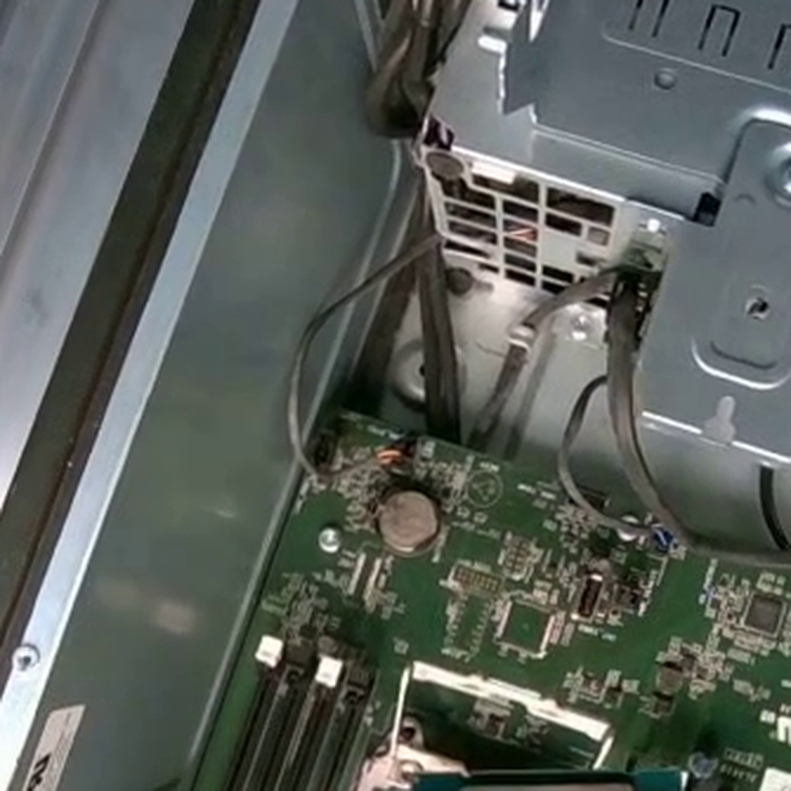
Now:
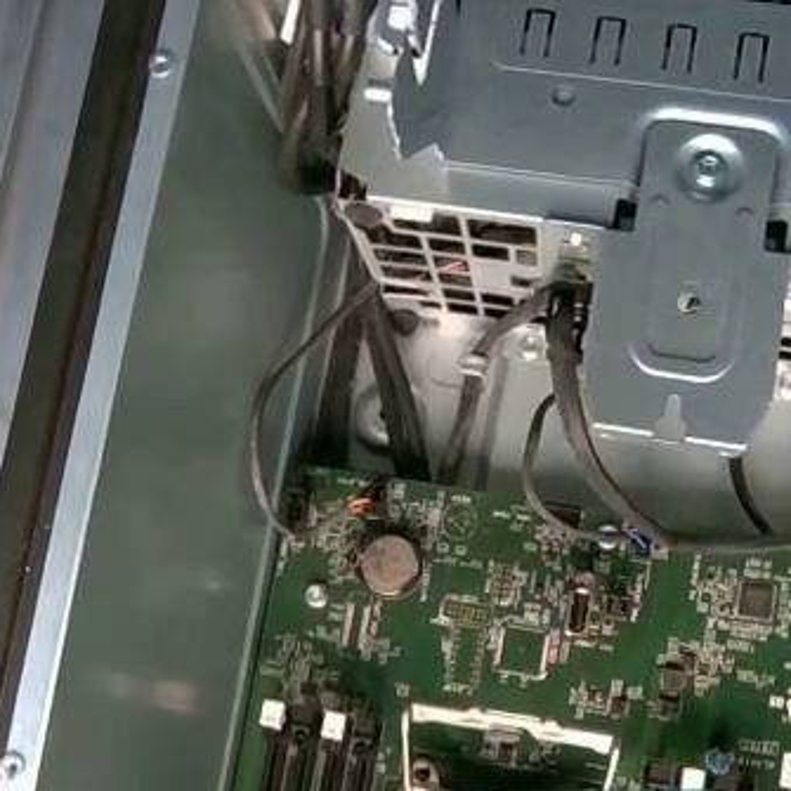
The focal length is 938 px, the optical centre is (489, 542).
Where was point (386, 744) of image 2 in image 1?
[376, 698]
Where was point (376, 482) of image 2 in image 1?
[408, 437]
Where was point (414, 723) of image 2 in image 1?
[413, 680]
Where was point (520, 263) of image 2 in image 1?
[590, 240]
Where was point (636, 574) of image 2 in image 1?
[650, 570]
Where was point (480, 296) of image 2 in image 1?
[541, 268]
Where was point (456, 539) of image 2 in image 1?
[478, 506]
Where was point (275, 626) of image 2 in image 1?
[283, 564]
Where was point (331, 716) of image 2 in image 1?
[327, 662]
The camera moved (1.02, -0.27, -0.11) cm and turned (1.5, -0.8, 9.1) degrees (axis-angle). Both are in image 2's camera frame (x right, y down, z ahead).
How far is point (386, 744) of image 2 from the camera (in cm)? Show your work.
In image 1: (376, 698)
Lens distortion: small
Without the rotation = (376, 698) rotated by (-1.5, 0.8, -9.1) degrees = (417, 738)
Parallax in x = 417 - 386 = 31 px
Pixels from centre = 417 - 489 = -72 px
Depth = (focal length · move right - pixels from centre · move ahead) / parallax = (938 · 1.02 - (-72) · (-0.11)) / 31 = (956.76 - 7.92) / 31 = 948.84 / 31 = 30.6 cm
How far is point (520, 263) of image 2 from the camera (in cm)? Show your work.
In image 1: (590, 240)
Lens distortion: small
Without the rotation = (590, 240) rotated by (-1.5, 0.8, -9.1) degrees = (556, 253)
Parallax in x = 556 - 520 = 36 px
Pixels from centre = 556 - 489 = 67 px
Depth = (focal length · move right - pixels from centre · move ahead) / parallax = (938 · 1.02 - 67 · (-0.11)) / 36 = (956.76 - (-7.37)) / 36 = 964.13 / 36 = 26.8 cm
